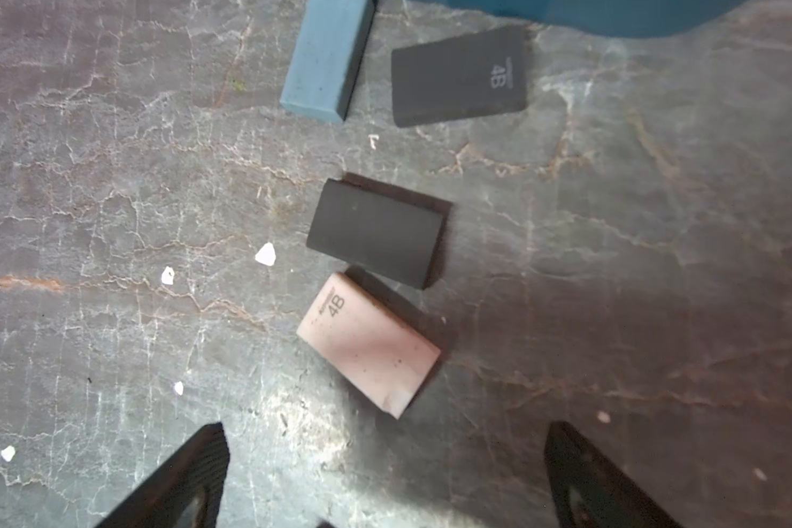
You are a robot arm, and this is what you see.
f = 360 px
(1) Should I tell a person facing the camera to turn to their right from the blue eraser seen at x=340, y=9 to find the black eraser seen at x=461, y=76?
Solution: No
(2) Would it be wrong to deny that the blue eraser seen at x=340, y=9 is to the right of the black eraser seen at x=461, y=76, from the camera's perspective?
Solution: No
